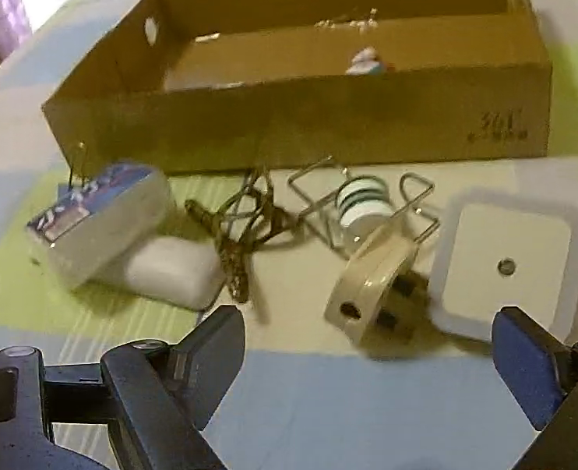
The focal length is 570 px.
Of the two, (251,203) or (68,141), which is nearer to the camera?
(251,203)

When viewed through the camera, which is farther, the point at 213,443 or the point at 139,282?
the point at 139,282

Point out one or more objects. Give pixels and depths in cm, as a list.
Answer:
- plug [371, 282]: 23.9 cm

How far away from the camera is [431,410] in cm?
23.8

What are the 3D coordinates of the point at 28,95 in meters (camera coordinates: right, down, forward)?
(-0.277, -0.138, 0.558)

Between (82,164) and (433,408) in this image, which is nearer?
(433,408)

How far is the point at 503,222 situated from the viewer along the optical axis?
237mm

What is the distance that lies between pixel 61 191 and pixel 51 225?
107mm

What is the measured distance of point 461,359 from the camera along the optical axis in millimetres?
252

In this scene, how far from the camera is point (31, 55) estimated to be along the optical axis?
0.64m

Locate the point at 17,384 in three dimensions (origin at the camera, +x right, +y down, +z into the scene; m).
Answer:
(-0.042, 0.024, 0.082)

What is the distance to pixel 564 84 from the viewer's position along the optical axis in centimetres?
38.3

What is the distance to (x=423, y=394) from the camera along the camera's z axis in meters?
0.24

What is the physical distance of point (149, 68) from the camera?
520 millimetres

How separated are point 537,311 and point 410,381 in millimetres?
64

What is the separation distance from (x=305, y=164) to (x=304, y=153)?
1.0 cm

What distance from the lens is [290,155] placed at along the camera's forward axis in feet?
1.21

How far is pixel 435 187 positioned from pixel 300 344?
5.04 inches
